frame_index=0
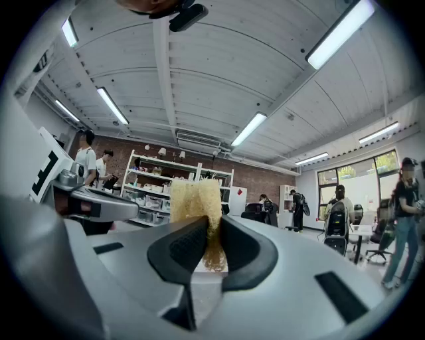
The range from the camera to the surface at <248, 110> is 1.76 m.
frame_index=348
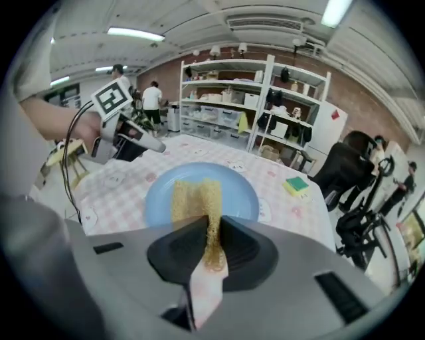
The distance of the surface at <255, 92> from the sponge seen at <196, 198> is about 2.46 m.
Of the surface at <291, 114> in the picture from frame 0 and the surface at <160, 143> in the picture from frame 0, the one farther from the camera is the surface at <160, 143> in the picture from frame 0.
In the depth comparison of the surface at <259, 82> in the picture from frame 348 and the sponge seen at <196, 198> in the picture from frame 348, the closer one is the sponge seen at <196, 198> in the picture from frame 348.
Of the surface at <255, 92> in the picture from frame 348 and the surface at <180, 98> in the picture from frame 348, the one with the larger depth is the surface at <180, 98> in the picture from frame 348.
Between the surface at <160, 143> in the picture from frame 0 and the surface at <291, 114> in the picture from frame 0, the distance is 3.63 m.
